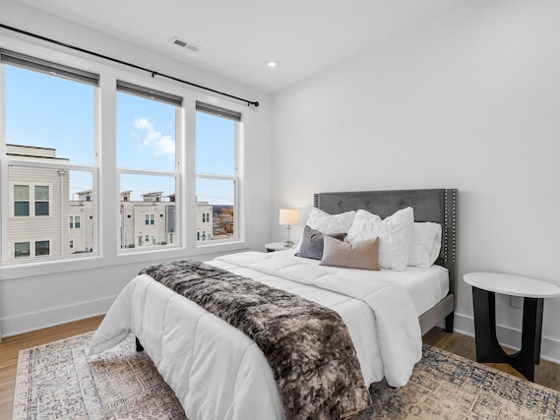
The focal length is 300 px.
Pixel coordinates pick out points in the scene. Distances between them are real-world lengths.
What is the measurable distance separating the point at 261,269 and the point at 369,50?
263 cm

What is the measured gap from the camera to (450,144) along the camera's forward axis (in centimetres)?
262

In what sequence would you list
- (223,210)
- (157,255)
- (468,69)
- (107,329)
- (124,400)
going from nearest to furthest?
(124,400) < (107,329) < (468,69) < (157,255) < (223,210)

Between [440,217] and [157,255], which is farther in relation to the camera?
[157,255]

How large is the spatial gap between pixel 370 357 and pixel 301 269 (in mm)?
763

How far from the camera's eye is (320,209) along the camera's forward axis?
144 inches

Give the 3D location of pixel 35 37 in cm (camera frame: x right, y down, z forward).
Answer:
(-213, -150, 260)

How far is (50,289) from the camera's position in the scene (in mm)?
2755

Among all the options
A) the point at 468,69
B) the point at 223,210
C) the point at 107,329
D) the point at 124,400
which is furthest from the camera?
the point at 223,210

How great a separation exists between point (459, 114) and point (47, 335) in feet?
13.2

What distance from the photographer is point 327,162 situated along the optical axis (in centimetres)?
369

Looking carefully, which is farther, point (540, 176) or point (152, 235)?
point (152, 235)

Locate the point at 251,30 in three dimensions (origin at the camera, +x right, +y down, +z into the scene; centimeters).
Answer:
(-28, -176, 290)

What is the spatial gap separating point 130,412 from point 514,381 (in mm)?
2301

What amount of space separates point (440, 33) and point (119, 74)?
10.3 ft

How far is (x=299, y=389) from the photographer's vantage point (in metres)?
1.08

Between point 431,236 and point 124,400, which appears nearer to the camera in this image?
point 124,400

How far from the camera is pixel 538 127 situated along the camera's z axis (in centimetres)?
216

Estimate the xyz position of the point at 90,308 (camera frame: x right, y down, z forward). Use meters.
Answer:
(-1.89, 0.98, 2.96)

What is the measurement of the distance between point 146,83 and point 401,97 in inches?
107

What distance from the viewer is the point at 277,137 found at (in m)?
4.41

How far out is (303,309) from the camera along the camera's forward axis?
139cm

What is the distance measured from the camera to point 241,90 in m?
4.11
